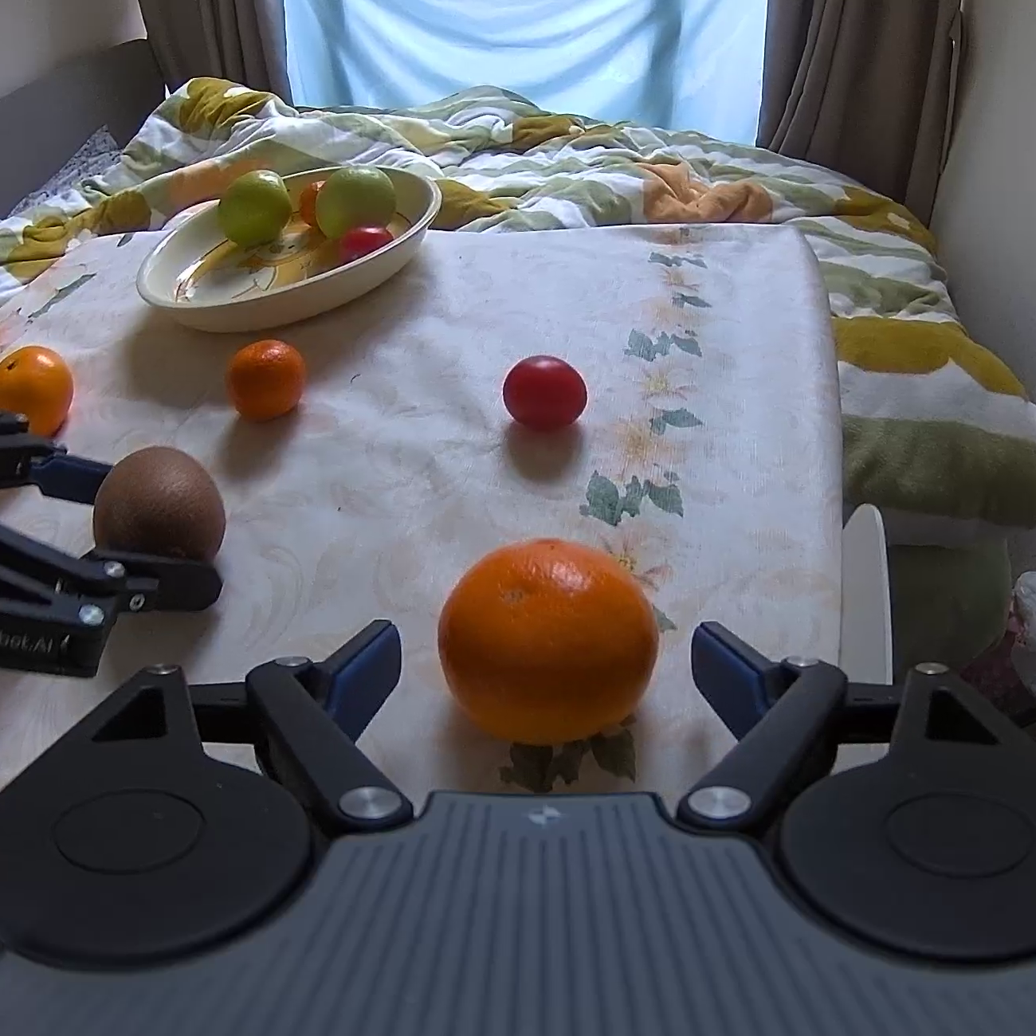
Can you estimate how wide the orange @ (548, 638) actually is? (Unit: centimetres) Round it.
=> 5 cm.
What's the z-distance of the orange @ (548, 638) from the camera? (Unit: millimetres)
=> 133 mm.
